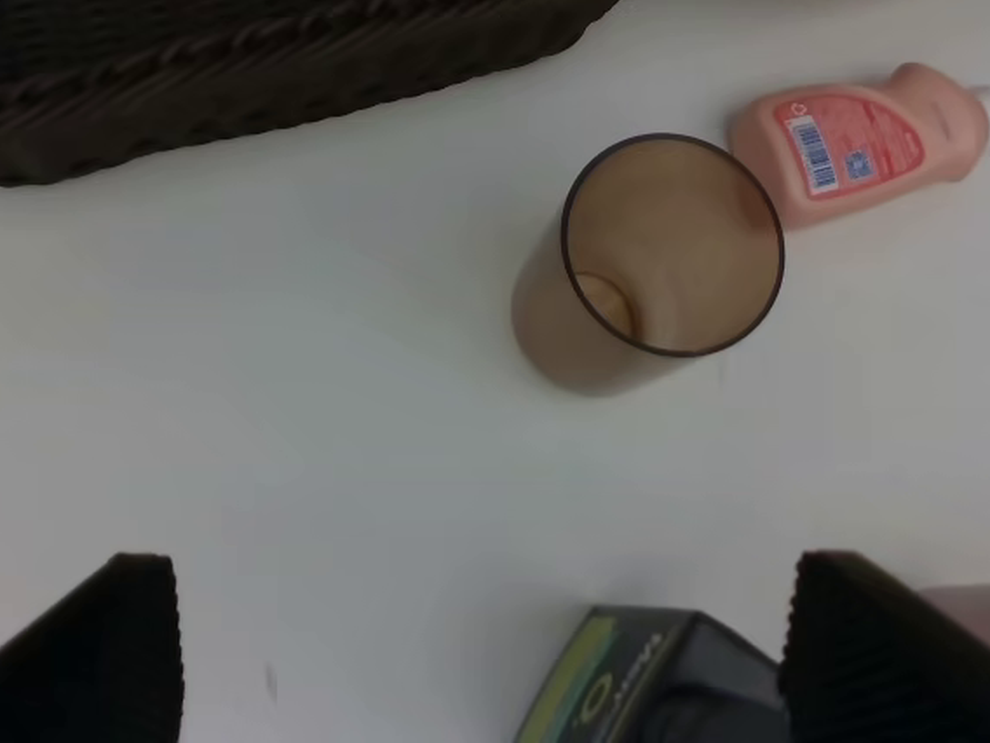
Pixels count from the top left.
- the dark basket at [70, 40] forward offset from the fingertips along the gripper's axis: 29.7cm
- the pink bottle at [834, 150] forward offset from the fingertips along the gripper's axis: 29.3cm
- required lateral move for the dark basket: left
